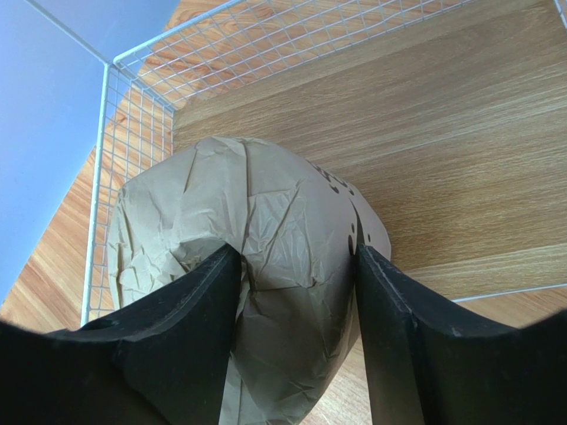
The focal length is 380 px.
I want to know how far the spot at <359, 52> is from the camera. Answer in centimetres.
28
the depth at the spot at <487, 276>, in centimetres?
20
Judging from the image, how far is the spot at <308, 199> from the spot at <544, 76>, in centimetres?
19
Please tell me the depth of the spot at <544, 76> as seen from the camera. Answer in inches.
9
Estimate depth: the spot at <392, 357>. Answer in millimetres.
86
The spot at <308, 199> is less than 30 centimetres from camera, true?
yes
